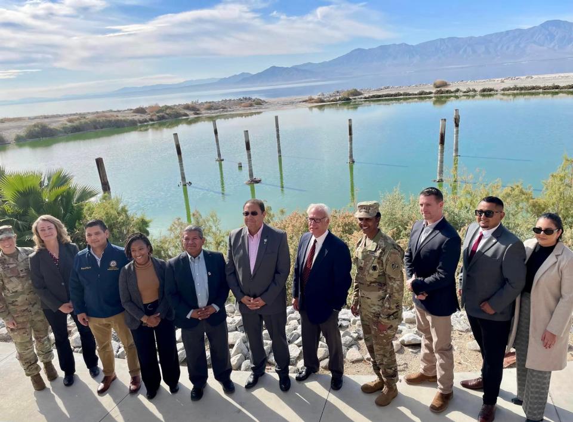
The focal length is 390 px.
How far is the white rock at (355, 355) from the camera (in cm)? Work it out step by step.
Endpoints: (345, 358), (364, 358)
Actual size ≈ 21.5 cm
Size in pixels = 364 − 345 = 19 px
Depth = focal length × actual size / size in pixels = 390 × 21.5 / 19 = 441.3 cm
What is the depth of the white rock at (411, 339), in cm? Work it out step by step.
Endpoints: (399, 339), (421, 339)
Actual size ≈ 27.2 cm
Size in pixels = 421 − 399 = 22 px
Depth = focal length × actual size / size in pixels = 390 × 27.2 / 22 = 482.2 cm
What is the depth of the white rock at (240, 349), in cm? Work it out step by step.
Endpoints: (230, 351), (248, 351)
Actual size ≈ 22.5 cm
Size in pixels = 248 − 230 = 18 px
Depth = focal length × actual size / size in pixels = 390 × 22.5 / 18 = 487.5 cm
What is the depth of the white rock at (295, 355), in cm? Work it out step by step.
Endpoints: (292, 343), (294, 365)
Actual size ≈ 26.4 cm
Size in pixels = √((294 − 292)² + (365 − 343)²) = 22 px
Depth = focal length × actual size / size in pixels = 390 × 26.4 / 22 = 468.0 cm
